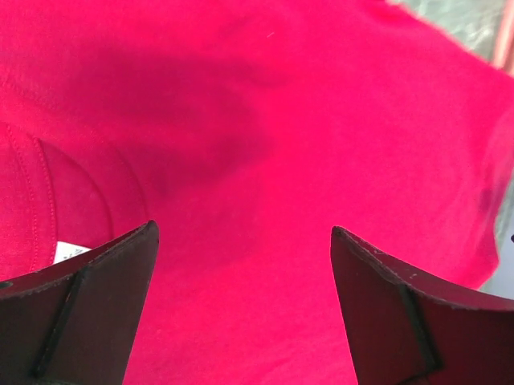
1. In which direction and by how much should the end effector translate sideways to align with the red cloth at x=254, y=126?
3 mm to the right
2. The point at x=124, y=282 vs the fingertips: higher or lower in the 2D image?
Lower
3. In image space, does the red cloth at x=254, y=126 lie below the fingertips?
No
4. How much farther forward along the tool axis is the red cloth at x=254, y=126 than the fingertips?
Approximately 101 mm
